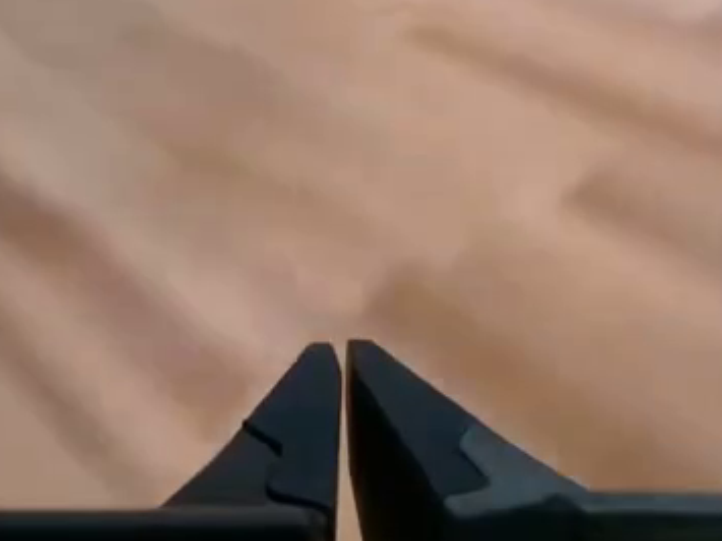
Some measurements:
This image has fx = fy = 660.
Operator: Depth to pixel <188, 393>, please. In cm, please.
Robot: 30.5 cm.
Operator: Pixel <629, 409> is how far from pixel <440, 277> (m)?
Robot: 0.088 m.
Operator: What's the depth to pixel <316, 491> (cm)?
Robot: 6.1 cm.
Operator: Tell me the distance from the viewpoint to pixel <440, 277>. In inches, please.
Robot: 11.6 in.
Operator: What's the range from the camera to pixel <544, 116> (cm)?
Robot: 30.7 cm.
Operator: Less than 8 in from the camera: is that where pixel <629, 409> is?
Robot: No.
